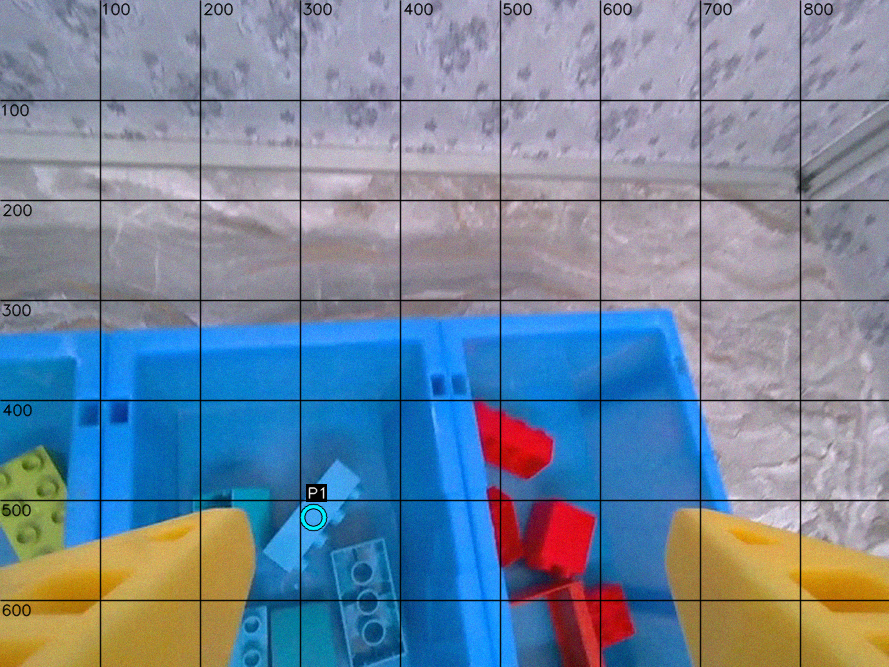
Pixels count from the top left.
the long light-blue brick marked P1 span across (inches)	0.8
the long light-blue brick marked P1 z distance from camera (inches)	12.0
